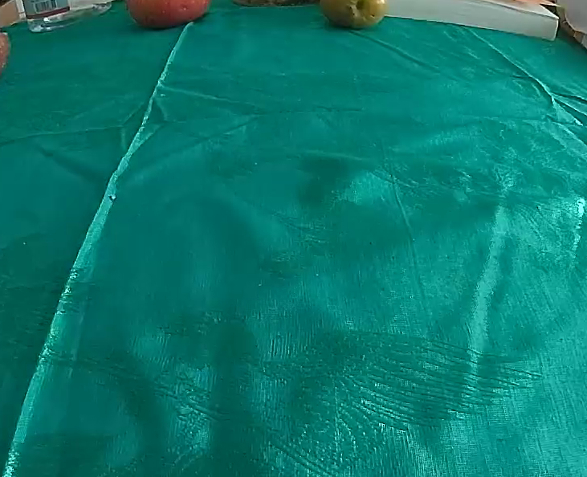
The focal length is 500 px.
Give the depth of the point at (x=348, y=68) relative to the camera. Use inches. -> 11.4 inches
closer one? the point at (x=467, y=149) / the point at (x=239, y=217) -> the point at (x=239, y=217)
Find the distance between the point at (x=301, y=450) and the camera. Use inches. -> 4.4 inches
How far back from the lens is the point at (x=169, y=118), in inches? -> 9.6 inches
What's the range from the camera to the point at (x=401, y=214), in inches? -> 7.2 inches
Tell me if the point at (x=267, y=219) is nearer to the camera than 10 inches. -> yes
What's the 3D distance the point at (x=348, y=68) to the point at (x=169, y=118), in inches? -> 4.5 inches
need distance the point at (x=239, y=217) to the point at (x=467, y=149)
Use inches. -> 4.5 inches
